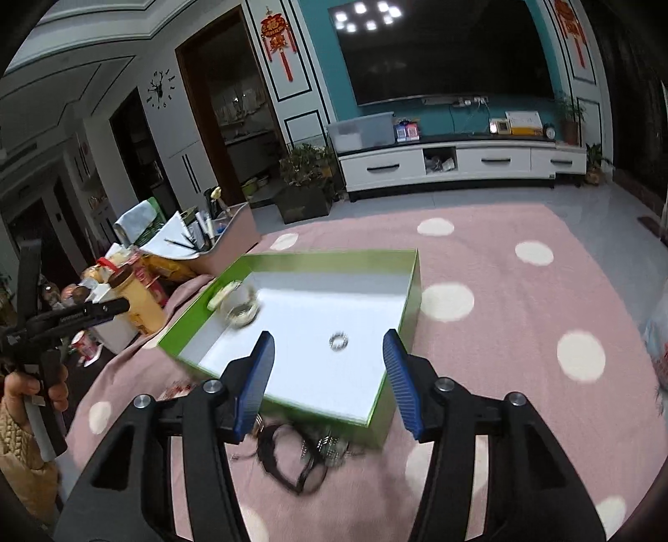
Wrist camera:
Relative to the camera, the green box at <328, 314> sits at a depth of 34.1 centimetres.
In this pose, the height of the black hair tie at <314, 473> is 2.7 centimetres.
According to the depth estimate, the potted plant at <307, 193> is 177.6 centimetres from the camera.
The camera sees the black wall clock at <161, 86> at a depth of 182.6 centimetres.
